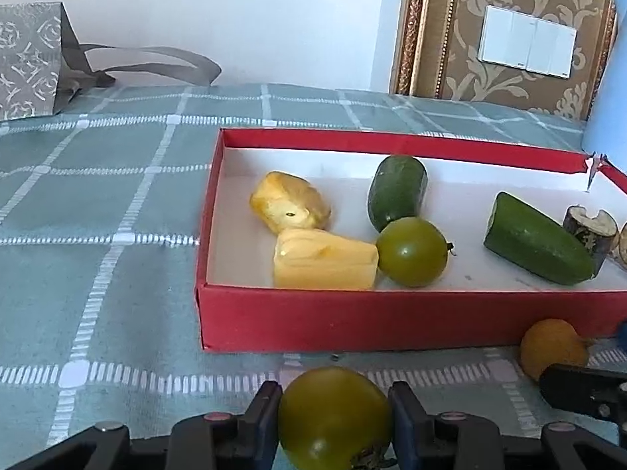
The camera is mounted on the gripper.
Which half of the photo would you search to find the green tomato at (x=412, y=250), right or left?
right
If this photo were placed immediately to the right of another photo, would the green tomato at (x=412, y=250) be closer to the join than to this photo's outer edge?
no
